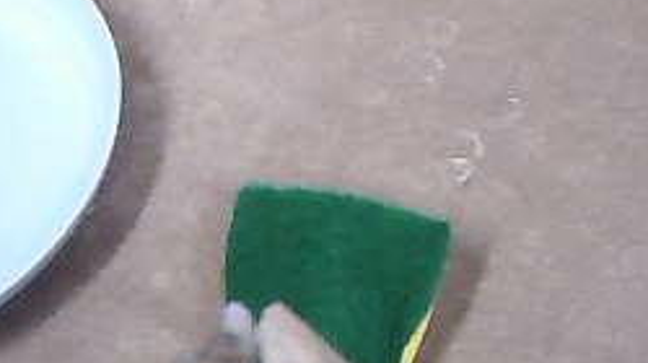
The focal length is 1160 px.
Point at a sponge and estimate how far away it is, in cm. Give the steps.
Location: (351, 260)
Edges: (228, 250), (429, 313)
Span in the image = √((429 - 228)² + (313 - 250)²) = 211 px
Physical span ≈ 6.3 cm
Distance from the camera = focal length · physical span / span in the image = 1160 · 6.3 / 211 = 34.6 cm
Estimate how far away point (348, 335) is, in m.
0.332
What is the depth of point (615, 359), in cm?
35.8
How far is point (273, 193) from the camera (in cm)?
36.0
